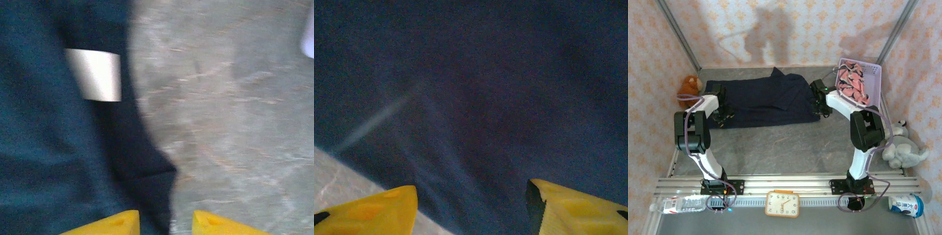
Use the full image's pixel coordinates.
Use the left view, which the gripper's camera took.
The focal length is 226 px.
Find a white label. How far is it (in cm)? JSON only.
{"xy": [93, 73], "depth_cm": 12.4}
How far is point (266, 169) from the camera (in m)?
0.14
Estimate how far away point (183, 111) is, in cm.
13.2
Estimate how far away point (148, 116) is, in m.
0.13
